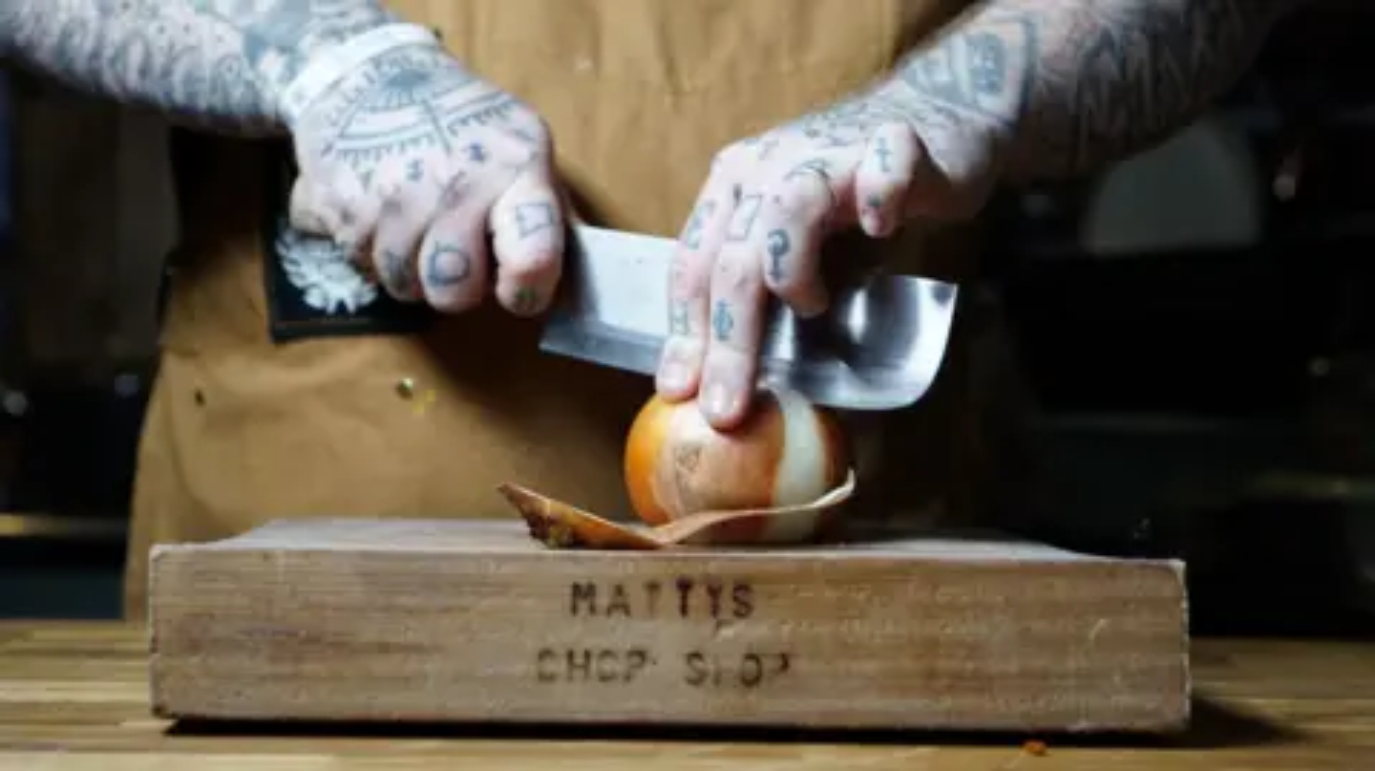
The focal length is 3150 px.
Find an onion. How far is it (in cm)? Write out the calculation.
Location: (731, 457)
Endpoints: (625, 468), (849, 448)
Size in pixels = √((849 - 625)² + (468 - 448)²) = 225 px
Physical size ≈ 8.4 cm
Depth = focal length × physical size / size in pixels = 3150 × 8.4 / 225 = 117.6 cm
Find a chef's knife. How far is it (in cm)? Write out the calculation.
Location: (794, 348)
Endpoints: (560, 293), (943, 353)
Size in pixels = √((943 - 560)² + (353 - 293)²) = 388 px
Physical size ≈ 15.0 cm
Depth = focal length × physical size / size in pixels = 3150 × 15.0 / 388 = 121.8 cm
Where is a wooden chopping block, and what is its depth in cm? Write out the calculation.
Location: (666, 631)
Endpoints: (150, 614), (1181, 640)
Size in pixels = √((1181 - 150)² + (640 - 614)²) = 1031 px
Physical size ≈ 35.8 cm
Depth = focal length × physical size / size in pixels = 3150 × 35.8 / 1031 = 109.4 cm
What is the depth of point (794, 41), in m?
1.356
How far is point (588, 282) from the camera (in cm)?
123.2
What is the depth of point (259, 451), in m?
1.383
